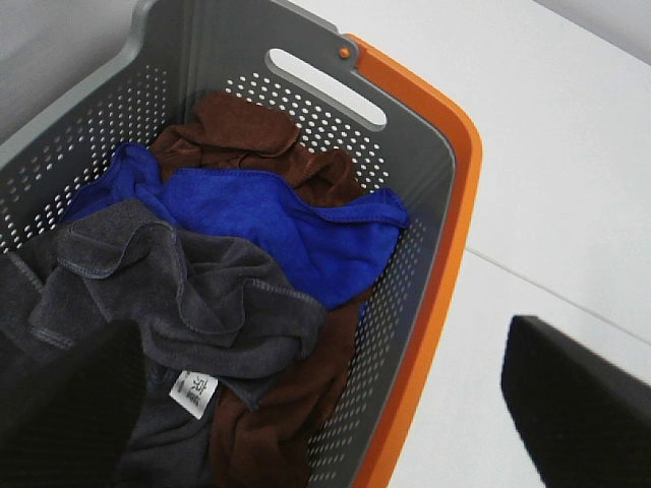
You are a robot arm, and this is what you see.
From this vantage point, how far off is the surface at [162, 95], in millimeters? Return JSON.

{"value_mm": 431}

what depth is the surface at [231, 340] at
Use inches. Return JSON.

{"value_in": 13}

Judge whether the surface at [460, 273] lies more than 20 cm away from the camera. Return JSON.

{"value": true}

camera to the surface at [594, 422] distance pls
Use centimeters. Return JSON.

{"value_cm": 9}

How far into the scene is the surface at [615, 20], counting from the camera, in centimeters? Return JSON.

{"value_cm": 94}

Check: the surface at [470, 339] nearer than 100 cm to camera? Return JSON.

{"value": true}

